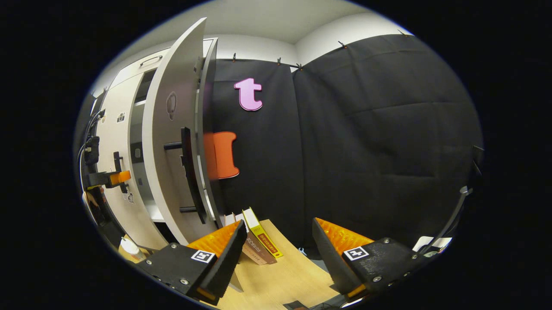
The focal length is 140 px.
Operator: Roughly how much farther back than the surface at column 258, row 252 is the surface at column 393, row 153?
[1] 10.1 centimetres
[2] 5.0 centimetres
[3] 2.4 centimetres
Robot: 1
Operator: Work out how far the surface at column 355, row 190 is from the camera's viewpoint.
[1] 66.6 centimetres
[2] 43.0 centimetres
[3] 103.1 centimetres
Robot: 1
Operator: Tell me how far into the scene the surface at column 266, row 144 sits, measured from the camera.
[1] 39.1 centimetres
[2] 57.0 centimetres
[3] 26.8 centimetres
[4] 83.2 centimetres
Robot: 4
